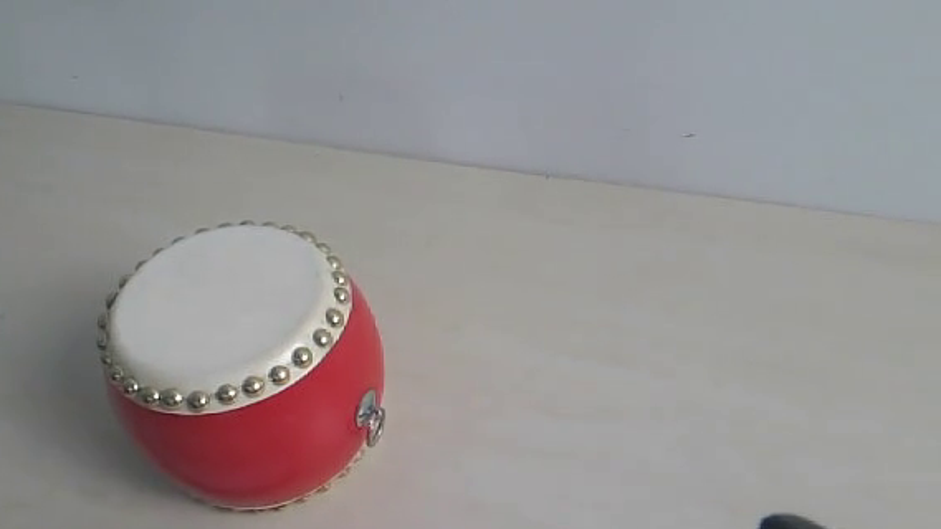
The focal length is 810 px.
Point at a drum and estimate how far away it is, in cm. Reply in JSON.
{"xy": [240, 347], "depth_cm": 36.8}
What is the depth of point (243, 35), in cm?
60.7
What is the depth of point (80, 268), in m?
0.589
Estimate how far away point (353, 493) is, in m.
0.437
